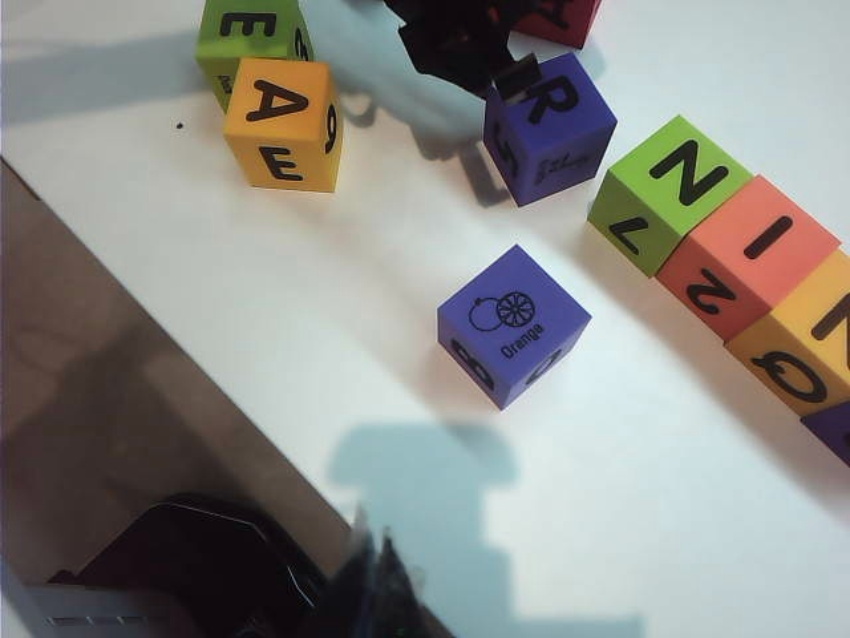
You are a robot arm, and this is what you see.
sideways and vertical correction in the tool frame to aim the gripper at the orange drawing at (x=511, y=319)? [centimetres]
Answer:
4.2 cm right / 6.6 cm down
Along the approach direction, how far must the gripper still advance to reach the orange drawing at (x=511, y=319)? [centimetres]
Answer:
17.8 cm
